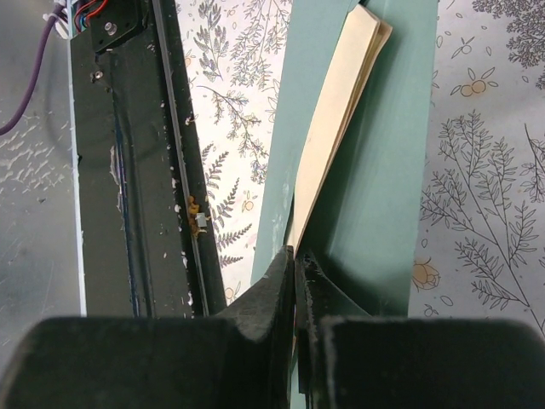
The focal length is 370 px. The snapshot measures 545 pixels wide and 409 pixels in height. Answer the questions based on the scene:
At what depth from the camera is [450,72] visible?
0.260 meters

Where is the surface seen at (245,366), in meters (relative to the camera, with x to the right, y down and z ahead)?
(-0.003, 0.018, 0.042)

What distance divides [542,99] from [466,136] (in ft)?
0.170

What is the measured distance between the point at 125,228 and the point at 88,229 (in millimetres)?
51

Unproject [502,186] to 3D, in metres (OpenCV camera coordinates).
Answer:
(0.150, -0.012, 0.229)

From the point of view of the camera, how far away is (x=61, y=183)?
0.420m

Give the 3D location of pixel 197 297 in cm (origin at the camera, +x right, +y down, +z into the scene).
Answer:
(-6.3, 7.9, 31.6)

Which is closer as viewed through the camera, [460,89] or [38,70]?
[460,89]

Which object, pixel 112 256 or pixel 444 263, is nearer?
pixel 444 263

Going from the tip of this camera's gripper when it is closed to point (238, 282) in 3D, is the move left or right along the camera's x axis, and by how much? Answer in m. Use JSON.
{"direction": "left", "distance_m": 0.037}

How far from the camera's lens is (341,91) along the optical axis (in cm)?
11.1

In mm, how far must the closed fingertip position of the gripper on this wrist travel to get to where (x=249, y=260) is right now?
154

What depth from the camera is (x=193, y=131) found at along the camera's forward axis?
0.360 meters

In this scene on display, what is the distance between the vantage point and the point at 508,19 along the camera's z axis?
0.249m

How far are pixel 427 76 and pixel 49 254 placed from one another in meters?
0.420

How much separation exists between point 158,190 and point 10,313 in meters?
0.223

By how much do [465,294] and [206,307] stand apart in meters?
0.200

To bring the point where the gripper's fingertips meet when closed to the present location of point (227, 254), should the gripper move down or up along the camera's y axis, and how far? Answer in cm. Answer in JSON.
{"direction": "down", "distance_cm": 2.2}

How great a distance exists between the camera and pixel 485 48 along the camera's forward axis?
0.252 metres

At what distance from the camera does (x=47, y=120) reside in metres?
0.459

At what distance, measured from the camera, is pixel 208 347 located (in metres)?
0.032

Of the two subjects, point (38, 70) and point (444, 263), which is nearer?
point (444, 263)

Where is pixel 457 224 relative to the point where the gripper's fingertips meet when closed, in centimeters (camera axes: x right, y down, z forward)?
(11.4, -0.7, 8.7)

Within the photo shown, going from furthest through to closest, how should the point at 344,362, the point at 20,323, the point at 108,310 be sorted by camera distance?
the point at 20,323
the point at 108,310
the point at 344,362

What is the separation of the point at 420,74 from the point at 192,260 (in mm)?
265

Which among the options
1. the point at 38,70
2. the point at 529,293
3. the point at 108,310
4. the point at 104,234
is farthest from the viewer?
the point at 38,70

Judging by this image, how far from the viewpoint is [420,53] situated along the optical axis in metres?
0.105
